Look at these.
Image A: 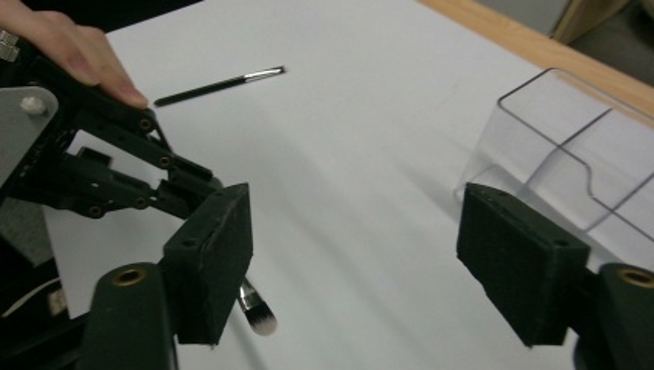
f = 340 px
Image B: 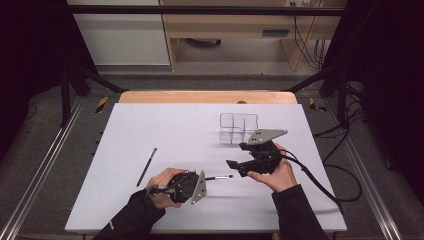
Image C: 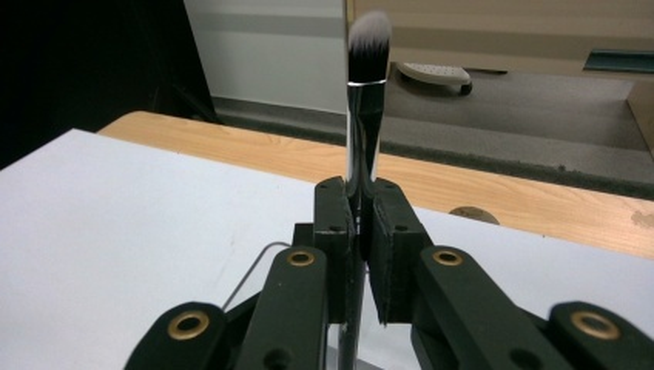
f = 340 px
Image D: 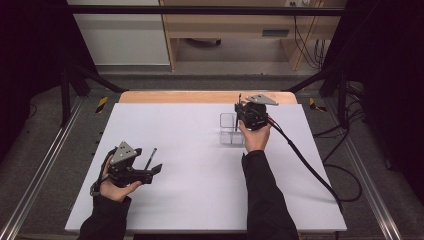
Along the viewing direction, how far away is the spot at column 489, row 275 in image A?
It's about 8.6 cm away.

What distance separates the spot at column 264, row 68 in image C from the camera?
About 152.3 cm from the camera.

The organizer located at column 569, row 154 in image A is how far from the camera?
17.8 cm from the camera.

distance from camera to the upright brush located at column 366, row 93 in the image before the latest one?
8.1 cm from the camera.

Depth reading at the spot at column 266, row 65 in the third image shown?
It's roughly 151.3 cm from the lens.

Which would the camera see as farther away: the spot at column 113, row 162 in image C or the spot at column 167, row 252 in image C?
My answer is the spot at column 113, row 162 in image C.

